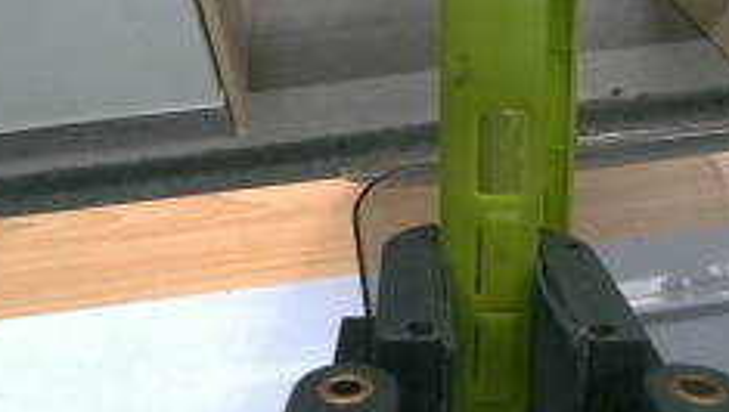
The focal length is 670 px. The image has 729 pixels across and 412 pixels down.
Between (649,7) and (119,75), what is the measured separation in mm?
1422

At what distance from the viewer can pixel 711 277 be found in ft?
0.988

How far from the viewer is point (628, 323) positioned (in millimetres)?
76

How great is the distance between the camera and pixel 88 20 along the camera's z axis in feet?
4.306

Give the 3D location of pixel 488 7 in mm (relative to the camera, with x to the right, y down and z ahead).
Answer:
(16, -25, 86)

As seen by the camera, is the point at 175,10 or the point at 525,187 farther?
the point at 175,10

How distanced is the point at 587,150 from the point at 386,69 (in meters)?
1.466

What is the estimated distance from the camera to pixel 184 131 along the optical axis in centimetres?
152.4

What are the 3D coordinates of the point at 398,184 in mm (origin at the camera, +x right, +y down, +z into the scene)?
(12, -7, 225)

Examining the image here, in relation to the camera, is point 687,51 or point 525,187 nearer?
point 525,187

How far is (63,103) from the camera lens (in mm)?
1431

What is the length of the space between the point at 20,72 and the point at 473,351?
148.0 centimetres

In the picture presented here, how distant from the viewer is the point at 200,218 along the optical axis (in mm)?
395

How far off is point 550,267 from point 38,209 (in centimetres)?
145.2

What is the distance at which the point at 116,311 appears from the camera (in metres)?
0.320

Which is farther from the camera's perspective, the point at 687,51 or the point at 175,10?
the point at 687,51

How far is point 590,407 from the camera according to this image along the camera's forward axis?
74 mm
